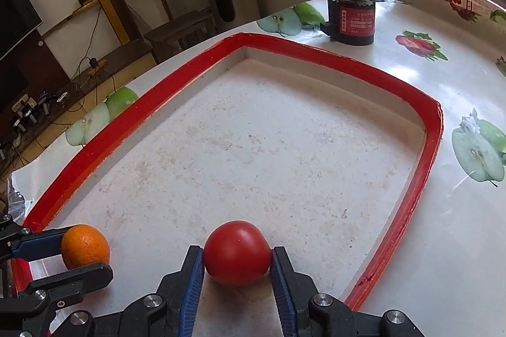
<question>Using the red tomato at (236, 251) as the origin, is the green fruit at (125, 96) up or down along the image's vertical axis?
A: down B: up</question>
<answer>B</answer>
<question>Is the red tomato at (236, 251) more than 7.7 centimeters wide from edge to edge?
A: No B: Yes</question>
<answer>A</answer>
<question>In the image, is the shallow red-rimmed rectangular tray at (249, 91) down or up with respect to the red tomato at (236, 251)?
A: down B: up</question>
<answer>B</answer>
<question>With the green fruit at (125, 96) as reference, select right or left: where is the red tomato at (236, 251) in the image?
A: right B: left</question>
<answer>A</answer>
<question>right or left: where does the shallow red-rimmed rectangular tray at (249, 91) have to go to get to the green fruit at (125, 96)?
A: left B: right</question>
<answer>A</answer>
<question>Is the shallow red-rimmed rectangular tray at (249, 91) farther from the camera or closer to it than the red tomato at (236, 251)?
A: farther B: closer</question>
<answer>A</answer>
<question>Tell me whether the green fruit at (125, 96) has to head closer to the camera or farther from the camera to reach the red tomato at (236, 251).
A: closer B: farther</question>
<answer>A</answer>
